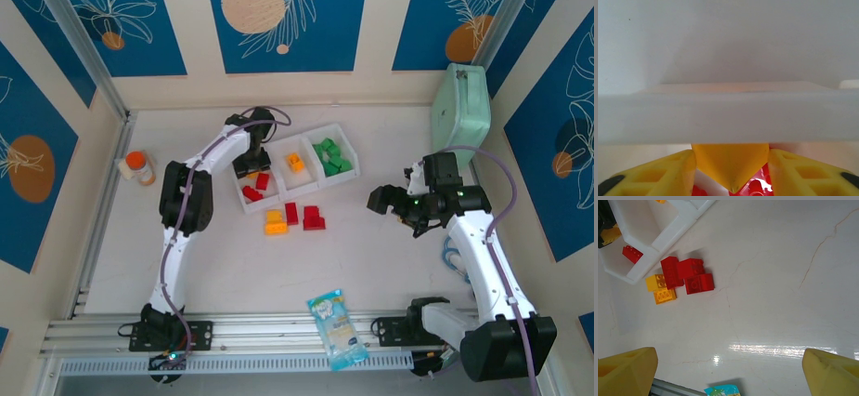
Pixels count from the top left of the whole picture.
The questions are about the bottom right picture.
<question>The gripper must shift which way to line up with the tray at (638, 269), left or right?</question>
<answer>left</answer>
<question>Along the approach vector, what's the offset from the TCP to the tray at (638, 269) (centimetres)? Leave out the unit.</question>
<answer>28.1</answer>
